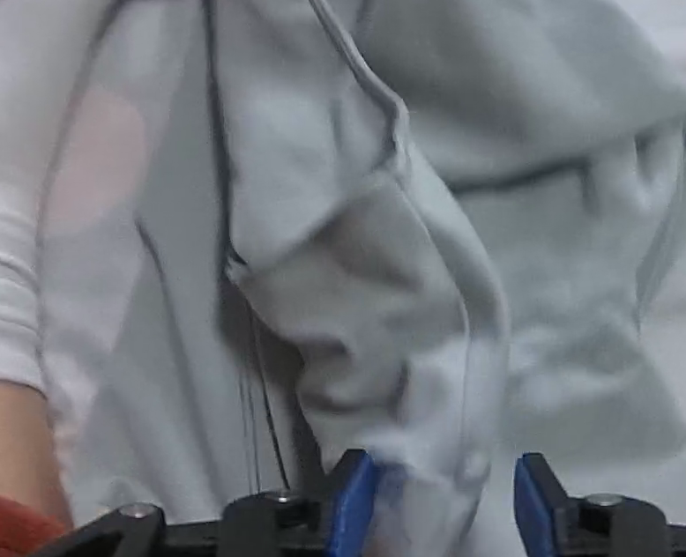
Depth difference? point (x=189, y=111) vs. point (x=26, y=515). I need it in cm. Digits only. 8.7
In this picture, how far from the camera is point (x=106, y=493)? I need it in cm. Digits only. 22.5
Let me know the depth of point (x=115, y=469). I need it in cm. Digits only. 23.0
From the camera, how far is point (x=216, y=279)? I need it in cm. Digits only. 24.8
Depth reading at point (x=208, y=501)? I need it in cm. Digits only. 22.3
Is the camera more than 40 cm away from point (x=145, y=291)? no
